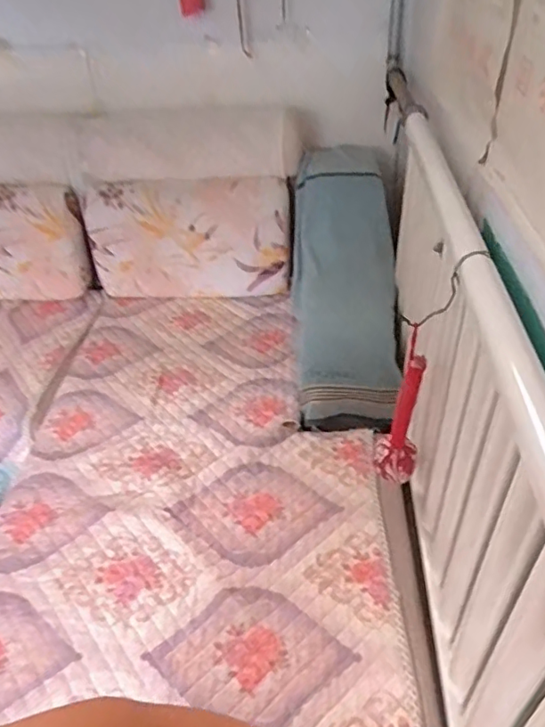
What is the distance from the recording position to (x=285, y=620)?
890mm

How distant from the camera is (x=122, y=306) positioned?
5.121ft

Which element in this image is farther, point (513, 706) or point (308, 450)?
point (308, 450)

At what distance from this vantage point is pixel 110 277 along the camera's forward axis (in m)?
1.538

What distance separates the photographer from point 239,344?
1.459m

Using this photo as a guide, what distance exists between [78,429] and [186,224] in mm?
606

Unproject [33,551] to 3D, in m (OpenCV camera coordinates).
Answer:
(-0.436, 0.342, 1.004)

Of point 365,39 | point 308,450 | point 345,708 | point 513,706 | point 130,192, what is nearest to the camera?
point 513,706

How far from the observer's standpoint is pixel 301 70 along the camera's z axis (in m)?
1.646

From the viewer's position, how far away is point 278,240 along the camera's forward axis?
4.882ft

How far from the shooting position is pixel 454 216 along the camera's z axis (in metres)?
0.796

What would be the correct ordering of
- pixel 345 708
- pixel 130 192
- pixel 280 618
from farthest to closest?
1. pixel 130 192
2. pixel 280 618
3. pixel 345 708

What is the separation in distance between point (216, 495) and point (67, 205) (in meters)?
0.926

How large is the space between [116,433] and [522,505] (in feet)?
2.962

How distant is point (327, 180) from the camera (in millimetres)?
1404

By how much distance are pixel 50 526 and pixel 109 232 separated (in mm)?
786

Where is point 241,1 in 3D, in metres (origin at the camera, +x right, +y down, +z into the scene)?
(-0.082, -0.963, 1.464)

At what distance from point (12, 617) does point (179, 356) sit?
0.696 meters

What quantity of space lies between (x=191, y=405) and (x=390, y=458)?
20.47 inches

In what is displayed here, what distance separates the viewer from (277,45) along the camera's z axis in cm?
155.6

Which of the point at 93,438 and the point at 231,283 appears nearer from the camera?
the point at 93,438

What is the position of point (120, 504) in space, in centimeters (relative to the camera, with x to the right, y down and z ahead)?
(-29.8, 27.7, 108.0)

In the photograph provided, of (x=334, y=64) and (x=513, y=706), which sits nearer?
(x=513, y=706)
